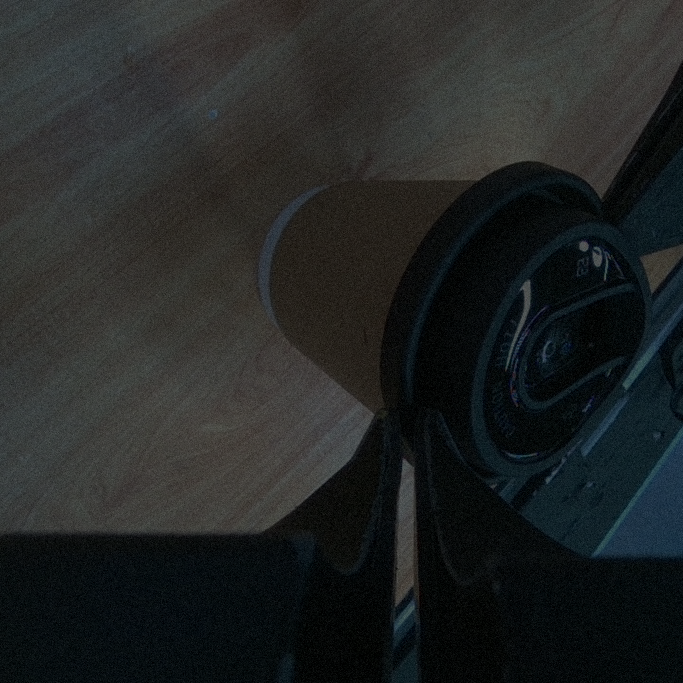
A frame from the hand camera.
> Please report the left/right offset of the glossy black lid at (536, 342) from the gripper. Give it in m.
Right: 0.031m
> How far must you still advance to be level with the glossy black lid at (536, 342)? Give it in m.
About 0.014m
